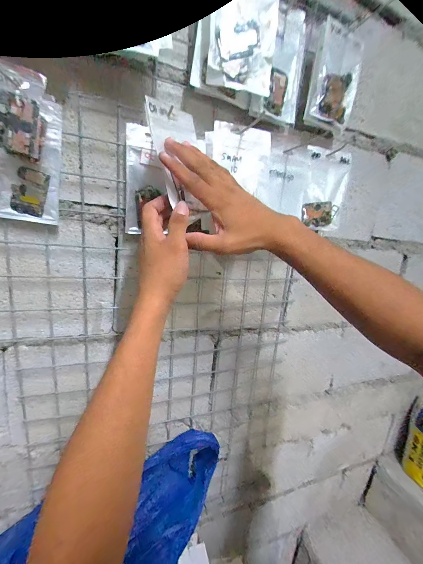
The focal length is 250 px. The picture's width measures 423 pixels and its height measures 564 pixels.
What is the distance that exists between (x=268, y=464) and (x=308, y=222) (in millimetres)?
695

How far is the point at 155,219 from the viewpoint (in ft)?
1.059

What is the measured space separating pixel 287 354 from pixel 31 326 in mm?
579

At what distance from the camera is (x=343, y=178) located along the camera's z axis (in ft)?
1.667

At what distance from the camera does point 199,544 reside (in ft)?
2.166

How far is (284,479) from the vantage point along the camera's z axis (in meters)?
0.804

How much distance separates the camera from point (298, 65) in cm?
43.1

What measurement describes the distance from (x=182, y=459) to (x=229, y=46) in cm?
76.6

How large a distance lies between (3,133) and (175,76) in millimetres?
266

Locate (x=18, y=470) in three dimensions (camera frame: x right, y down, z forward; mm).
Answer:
(-371, 362, 482)

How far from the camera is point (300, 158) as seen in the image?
0.459 meters

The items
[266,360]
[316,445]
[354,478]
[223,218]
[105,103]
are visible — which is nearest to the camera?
[223,218]

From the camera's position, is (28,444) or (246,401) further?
(246,401)

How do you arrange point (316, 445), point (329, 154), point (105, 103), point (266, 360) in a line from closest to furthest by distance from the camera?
point (105, 103), point (329, 154), point (266, 360), point (316, 445)

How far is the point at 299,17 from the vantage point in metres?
0.406

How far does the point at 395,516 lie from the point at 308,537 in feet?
1.031

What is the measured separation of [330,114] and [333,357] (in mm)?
636

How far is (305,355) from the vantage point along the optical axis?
700 mm

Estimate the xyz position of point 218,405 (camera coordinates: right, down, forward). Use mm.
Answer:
(18, 309, 629)

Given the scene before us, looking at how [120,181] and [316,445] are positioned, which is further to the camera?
[316,445]

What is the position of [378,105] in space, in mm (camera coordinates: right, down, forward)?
(426, -451, 640)

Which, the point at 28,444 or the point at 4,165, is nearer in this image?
the point at 4,165

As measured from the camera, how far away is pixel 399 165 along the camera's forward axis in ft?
2.200
